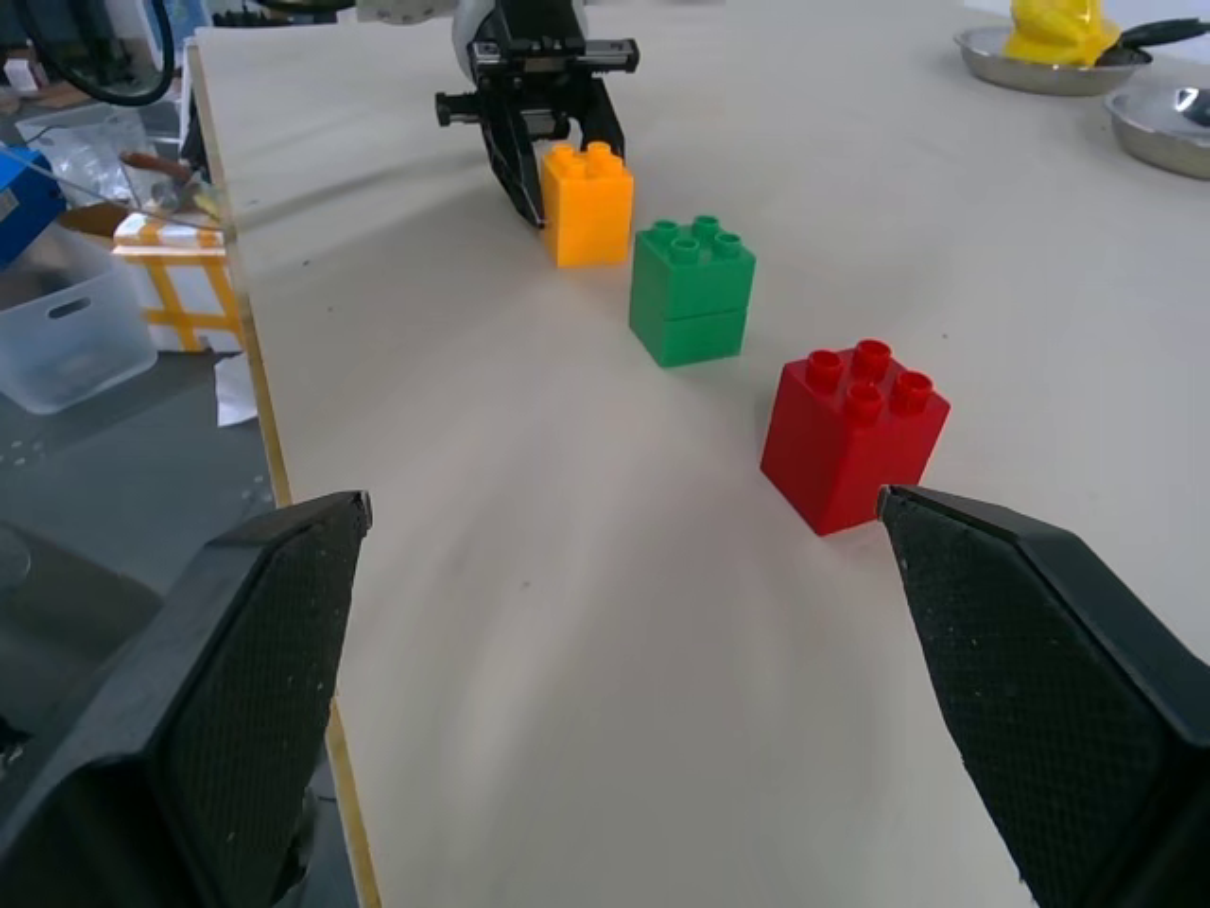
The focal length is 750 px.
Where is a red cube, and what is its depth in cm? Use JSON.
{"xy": [855, 426], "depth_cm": 18.0}
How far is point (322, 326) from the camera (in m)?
0.278
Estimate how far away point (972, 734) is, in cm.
8.1
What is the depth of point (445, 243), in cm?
33.2
